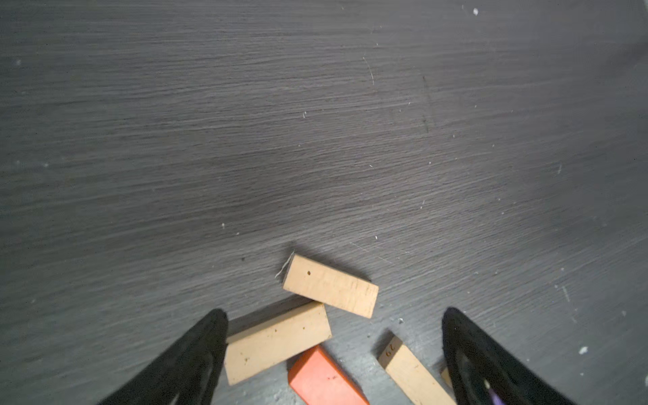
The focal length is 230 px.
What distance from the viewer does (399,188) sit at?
0.225 metres

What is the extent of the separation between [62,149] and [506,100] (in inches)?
17.29

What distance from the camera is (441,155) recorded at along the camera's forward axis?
0.245 meters

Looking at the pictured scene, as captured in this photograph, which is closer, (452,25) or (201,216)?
(201,216)

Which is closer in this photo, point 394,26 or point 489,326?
point 489,326

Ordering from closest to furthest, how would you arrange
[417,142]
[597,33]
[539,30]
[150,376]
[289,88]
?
[150,376] < [289,88] < [417,142] < [539,30] < [597,33]

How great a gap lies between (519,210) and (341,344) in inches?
9.54

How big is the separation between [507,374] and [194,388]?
0.100 m

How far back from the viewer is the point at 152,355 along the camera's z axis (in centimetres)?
15.5

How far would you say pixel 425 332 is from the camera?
207 mm

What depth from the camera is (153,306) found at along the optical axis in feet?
0.524

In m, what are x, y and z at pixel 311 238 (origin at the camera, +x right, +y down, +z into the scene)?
(-0.016, 0.035, 0.196)

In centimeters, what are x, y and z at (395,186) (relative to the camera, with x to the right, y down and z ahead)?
(6.4, -0.8, 22.4)

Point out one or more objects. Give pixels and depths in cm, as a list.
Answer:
- orange block (323,378): 16.7 cm

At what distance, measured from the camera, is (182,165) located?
7.07 inches

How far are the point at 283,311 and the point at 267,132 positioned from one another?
0.142m

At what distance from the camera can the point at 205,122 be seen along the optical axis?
0.189m

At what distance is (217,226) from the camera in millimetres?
178
